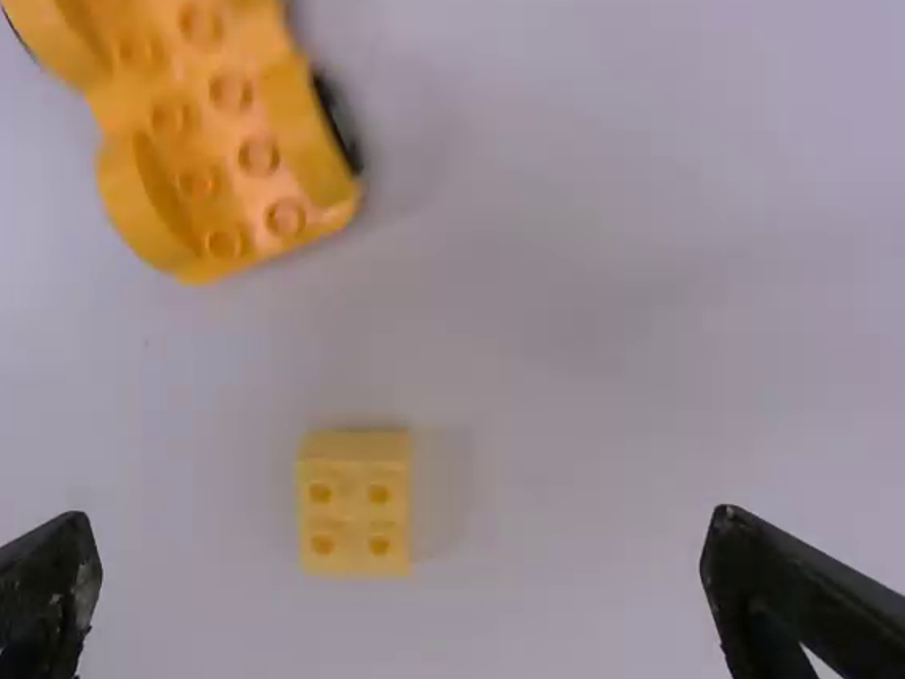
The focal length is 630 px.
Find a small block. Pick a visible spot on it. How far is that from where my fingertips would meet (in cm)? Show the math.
Where the fingertips would meet: at (402, 544), depth ≈ 9.5 cm
Small block: at (352, 501), depth ≈ 16.8 cm
Forward = object depth - fingertip depth = 16.8 - 9.5 = 7.3 cm
Right of the fingertips ≈ -1.3 cm
Down from the fingertips ≈ 1.5 cm
Straight-line distance = √(forward² + right² + down²) = √(7.3² + (-1.3)² + 1.5²) = 7.6 cm
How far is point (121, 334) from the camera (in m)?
0.181
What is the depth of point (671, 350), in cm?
17.4
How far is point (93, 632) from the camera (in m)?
0.213
